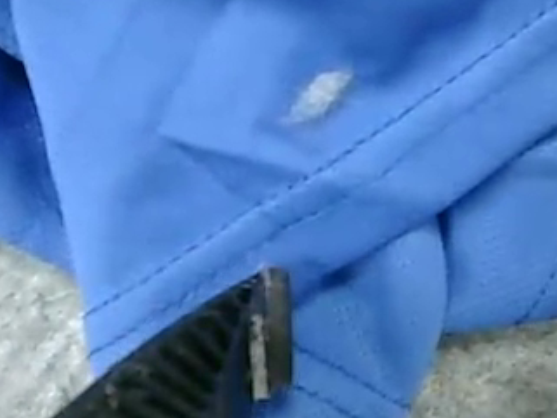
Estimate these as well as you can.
Q1. Is point x=124, y=262 more distant from the camera than 20 centimetres?
A1. No

Q2. How far off is point x=472, y=264 from whoever took this picture? I need it in centimetres.
A2. 12.8 centimetres

Q3. the depth at point x=419, y=70? I need it in centimetres.
A3. 11.8 centimetres

Q4. Does point x=299, y=365 lie beyond 6 centimetres of the camera?
A4. Yes

Q5. What's the camera depth reading for point x=68, y=372? I need it in centimetres.
A5. 14.3 centimetres

